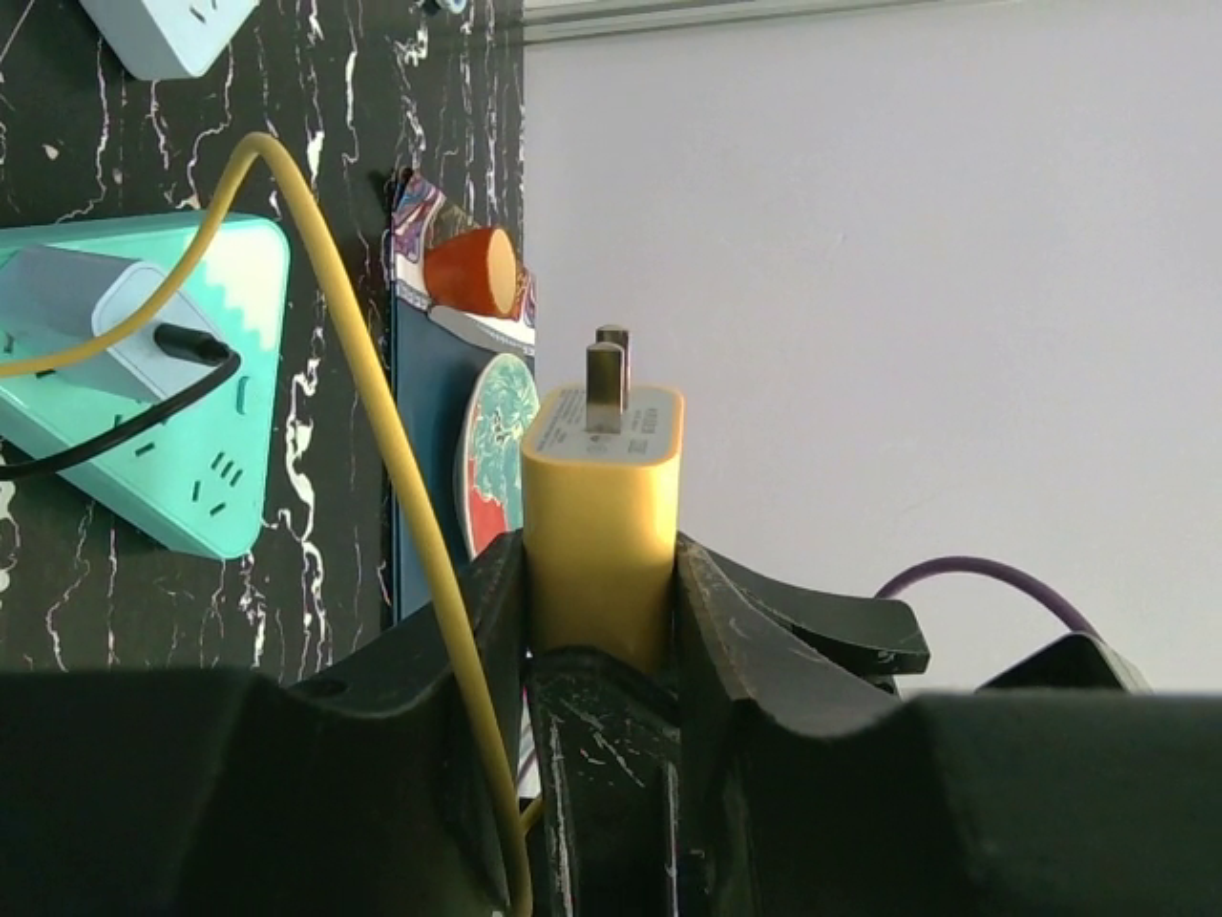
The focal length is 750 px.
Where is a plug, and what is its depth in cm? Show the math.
Position in the image: (604, 438)
Edges: (523, 493), (677, 502)
Apparent size = √((677 − 523)² + (502 − 493)²) = 154 px
Real size ≈ 2.6 cm
Distance = focal length × real size / apparent size = 750 × 2.6 / 154 = 12.7 cm
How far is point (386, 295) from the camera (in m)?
0.49
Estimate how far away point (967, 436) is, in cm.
75.8
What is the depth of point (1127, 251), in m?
0.73
